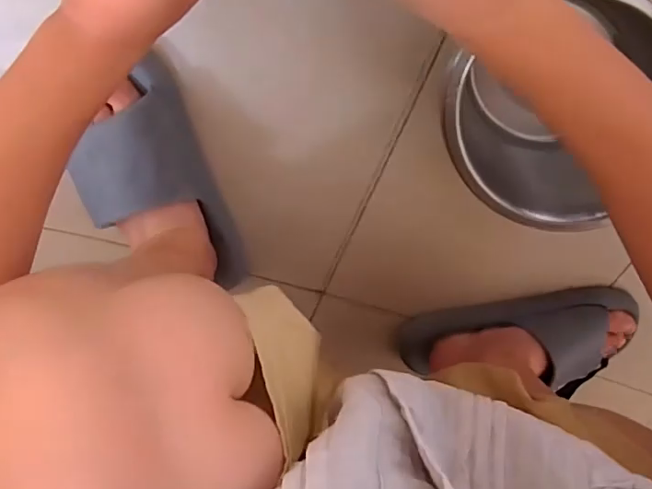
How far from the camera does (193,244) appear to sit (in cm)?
44.7

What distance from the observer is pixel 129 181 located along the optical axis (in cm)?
43.1

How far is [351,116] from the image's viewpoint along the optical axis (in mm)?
479

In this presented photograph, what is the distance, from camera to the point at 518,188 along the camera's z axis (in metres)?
0.421

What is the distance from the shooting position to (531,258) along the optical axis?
1.863ft

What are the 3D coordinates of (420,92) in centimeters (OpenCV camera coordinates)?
(7.9, -12.9, 45.8)

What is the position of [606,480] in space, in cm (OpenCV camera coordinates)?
(11.8, 8.8, 19.6)

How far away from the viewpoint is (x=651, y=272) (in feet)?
0.851

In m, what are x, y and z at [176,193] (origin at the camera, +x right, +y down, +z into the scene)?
(-0.120, -0.044, 0.453)

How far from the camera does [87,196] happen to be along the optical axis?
0.440 metres

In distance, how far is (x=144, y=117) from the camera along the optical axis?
1.387 feet

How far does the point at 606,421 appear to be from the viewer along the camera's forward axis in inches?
13.01
